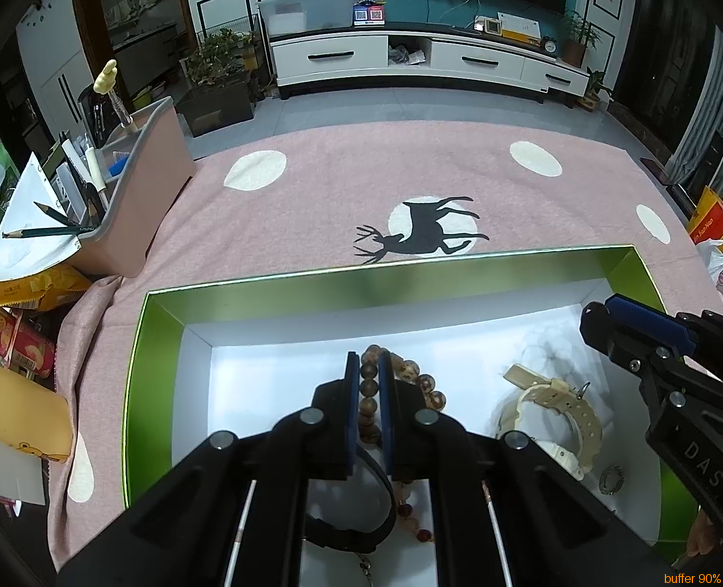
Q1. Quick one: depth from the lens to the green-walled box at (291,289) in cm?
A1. 12.2 cm

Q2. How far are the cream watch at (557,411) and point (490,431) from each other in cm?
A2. 4.9 cm

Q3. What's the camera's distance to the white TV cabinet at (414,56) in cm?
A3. 120.9 cm

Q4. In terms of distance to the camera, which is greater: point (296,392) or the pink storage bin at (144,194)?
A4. The pink storage bin at (144,194)

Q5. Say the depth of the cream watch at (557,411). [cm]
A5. 14.3 cm

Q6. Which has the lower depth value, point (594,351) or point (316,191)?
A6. Point (594,351)

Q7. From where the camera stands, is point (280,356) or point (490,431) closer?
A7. Point (490,431)

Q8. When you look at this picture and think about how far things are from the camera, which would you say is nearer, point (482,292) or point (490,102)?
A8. Point (482,292)

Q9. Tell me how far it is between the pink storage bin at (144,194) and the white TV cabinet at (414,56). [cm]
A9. 166.1 cm

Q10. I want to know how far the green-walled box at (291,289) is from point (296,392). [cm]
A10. 7.2 cm

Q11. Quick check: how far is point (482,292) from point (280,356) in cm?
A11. 12.2 cm

